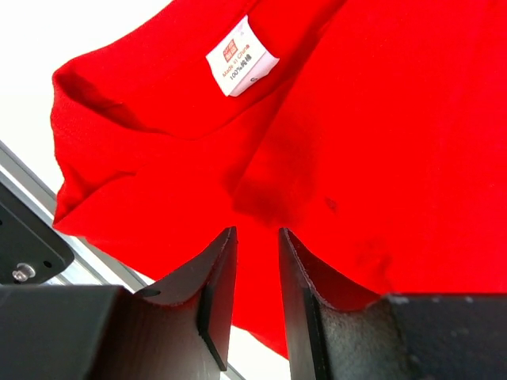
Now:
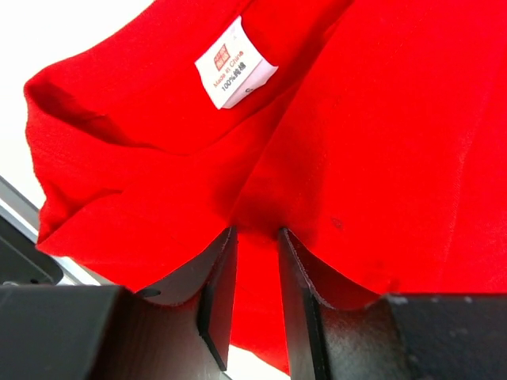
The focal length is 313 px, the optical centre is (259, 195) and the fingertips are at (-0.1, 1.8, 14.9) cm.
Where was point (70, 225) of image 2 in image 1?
[84, 206]
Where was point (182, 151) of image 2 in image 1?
[191, 137]
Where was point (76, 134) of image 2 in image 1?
[96, 120]
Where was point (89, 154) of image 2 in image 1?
[107, 138]
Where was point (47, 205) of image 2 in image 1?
[64, 187]
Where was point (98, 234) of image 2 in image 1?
[111, 214]
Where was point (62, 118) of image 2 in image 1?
[85, 104]
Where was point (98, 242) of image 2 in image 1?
[111, 222]
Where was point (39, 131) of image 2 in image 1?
[63, 116]
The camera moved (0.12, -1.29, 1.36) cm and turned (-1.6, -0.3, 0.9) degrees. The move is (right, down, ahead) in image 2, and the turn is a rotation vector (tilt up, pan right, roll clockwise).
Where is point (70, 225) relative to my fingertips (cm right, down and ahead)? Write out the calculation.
Match in image 1: (84, 206)
Lens distortion: small
Corrected for the turn = (84, 206) rotated by (1.6, 0.3, -0.9) degrees = (86, 200)
Shift in y = 200 - 225 = -25 px
Pixels from centre = 200 - 195 = 5 px
Depth = (focal length · move down - pixels from centre · move ahead) / shift = (313 · (-1.29) - 5 · 1.36) / (-25) = (-403.77 - 6.8) / (-25) = -410.57 / (-25) = 16.4 cm
Right of the camera ≈ -10.1 cm
Down from the camera ≈ 1.6 cm
Offset = (right, down, depth) - fingertips = (-10.1, 1.6, 16.4) - (-0.1, 1.8, 14.9) = (-10.0, -0.2, 1.5) cm
Between the fingers? no
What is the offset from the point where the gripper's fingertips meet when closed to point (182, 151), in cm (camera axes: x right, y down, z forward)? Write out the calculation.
Match in image 1: (191, 137)
Lens distortion: small
Corrected for the turn = (191, 137) rotated by (1.6, 0.3, -0.9) degrees = (191, 129)
Shift in y = 129 - 151 = -22 px
Pixels from centre = 129 - 195 = -66 px
Depth = (focal length · move down - pixels from centre · move ahead) / shift = (313 · (-1.29) - (-66) · 1.36) / (-22) = (-403.77 - (-89.76)) / (-22) = -314.01 / (-22) = 14.3 cm
Right of the camera = (x - centre x) · depth / focal length = (182 - 259) · 14.3 / 313 = -3.5 cm
Down from the camera = (y - centre y) · depth / focal length = (151 - 195) · 14.3 / 313 = -2.0 cm
Offset = (right, down, depth) - fingertips = (-3.5, -2.0, 14.3) - (-0.1, 1.8, 14.9) = (-3.4, -3.8, -0.6) cm
Between the fingers? no
